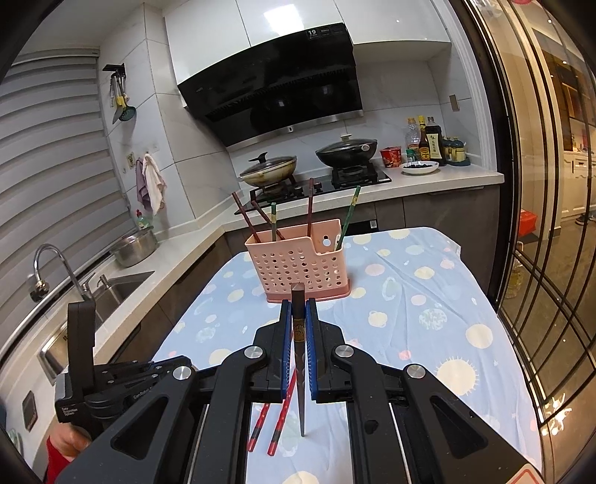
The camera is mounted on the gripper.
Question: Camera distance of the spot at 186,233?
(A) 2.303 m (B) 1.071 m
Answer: (B)

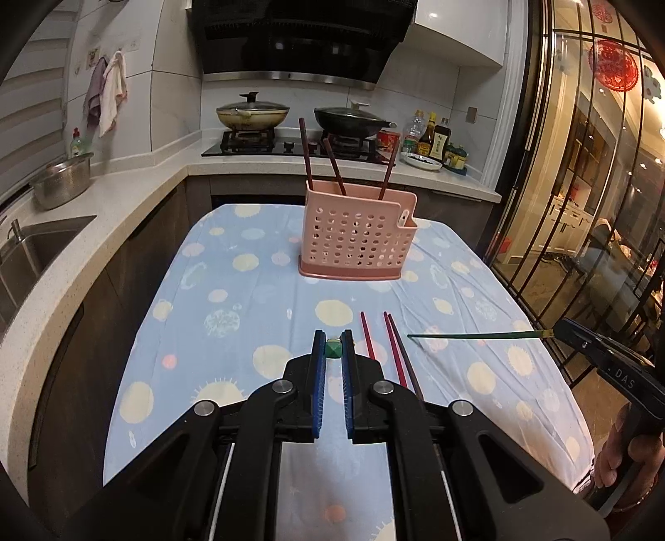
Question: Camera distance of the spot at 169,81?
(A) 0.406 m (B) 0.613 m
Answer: (B)

